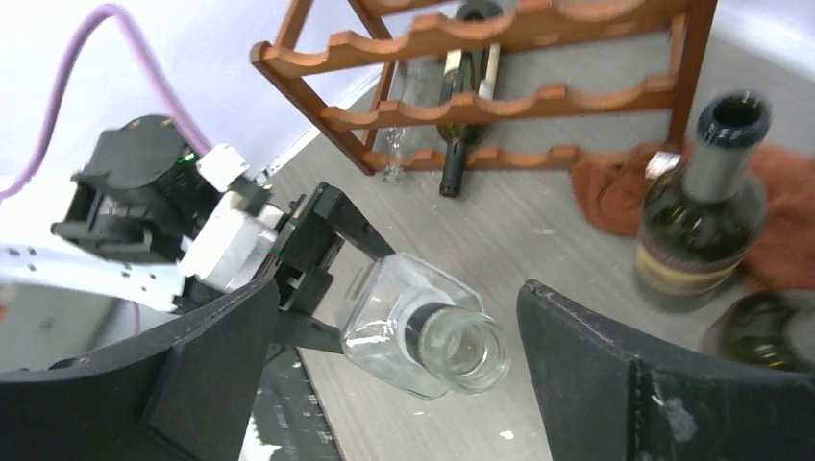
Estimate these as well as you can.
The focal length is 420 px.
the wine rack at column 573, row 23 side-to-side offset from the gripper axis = 13.9 cm right
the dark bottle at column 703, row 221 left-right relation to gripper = Right
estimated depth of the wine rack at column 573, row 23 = 32.5 cm
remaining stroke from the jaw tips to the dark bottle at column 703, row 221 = 9.4 cm
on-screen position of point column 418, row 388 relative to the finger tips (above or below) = Below
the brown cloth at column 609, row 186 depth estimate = 47.5 cm
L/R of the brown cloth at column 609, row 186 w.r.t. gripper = Right
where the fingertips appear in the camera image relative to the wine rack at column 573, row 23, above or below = Below
